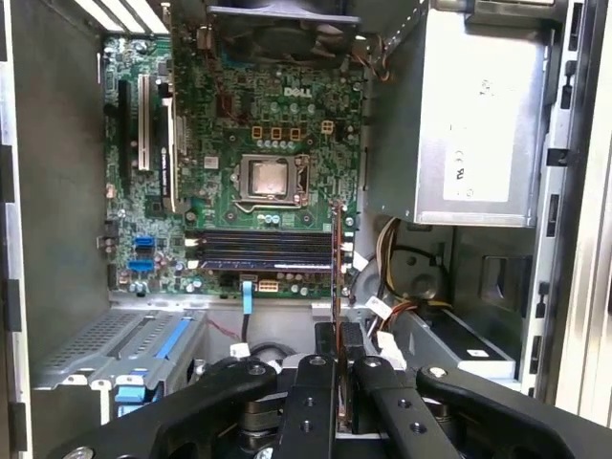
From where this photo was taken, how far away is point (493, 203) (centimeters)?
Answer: Depth: 24.3 centimeters.
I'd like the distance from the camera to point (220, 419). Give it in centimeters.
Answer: Around 9.8 centimeters.
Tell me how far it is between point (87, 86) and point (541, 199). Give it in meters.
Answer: Straight line: 0.371 meters.
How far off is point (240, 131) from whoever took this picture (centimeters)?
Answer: Somewhere near 36.5 centimeters.
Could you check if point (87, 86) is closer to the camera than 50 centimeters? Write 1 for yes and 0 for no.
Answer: 1
